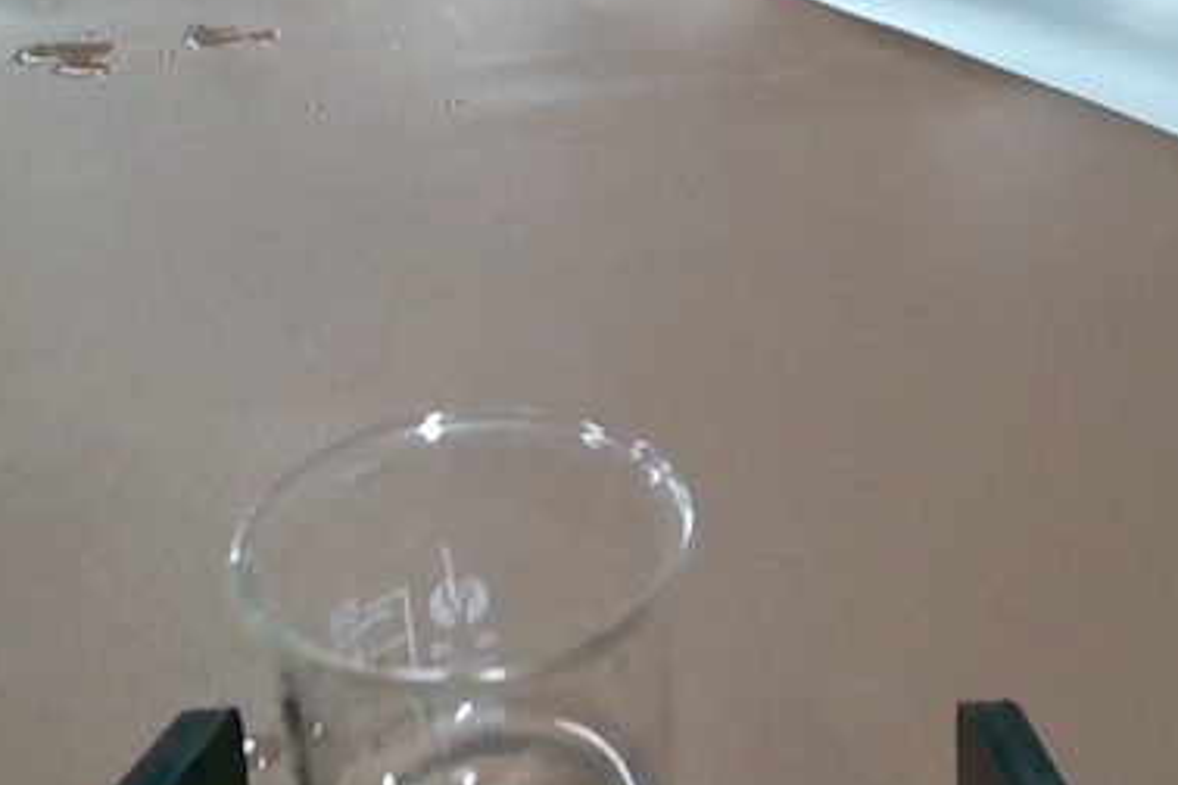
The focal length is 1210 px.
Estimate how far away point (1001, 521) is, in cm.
23.2
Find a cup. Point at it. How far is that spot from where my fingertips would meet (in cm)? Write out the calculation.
Where the fingertips would meet: pixel (607, 718), depth ≈ 16.4 cm
Cup: pixel (453, 584), depth ≈ 21.3 cm
Ahead = object depth - fingertip depth = 21.3 - 16.4 = 4.9 cm
Right of the fingertips ≈ -3.0 cm
Down from the fingertips ≈ -0.6 cm
Straight-line distance = sqrt(ahead^2 + right^2 + down^2) = sqrt(4.9^2 + (-3.0)^2 + (-0.6)^2) = 5.8 cm
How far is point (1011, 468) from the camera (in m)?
0.249
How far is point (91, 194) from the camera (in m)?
0.395
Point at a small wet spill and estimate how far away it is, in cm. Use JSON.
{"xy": [73, 57], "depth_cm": 55.6}
